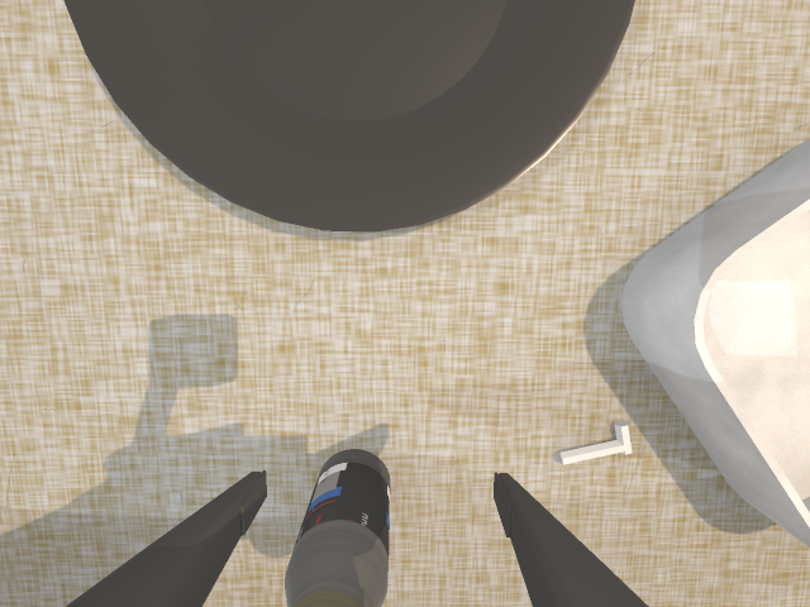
How should I move — left/right, up/down — so the gripper aims at the bottle at (343,536)? Report lengths in centimetres.
Answer: 1.7 centimeters to the left, 3.8 centimeters down
Tell me the along-axis distance from the gripper's tips to the hex key at (601,448). Report lengths in centimetres.
Answer: 9.6 centimeters
quick check: the spot at (334,404) left or right of the tool tip
Answer: left
by how far is the spot at (425,319) above or below the gripper axis in the wrist cam image
Report lengths in centimetres.
Answer: 3.9 centimeters up
What left-right shift would put the TCP in line with the spot at (425,319)? Report lengths in centimetres.
Answer: 1.9 centimeters to the right
How far is it from the fingertips to the spot at (534,401)? Report lengths in centimetres.
Answer: 13.0 centimeters
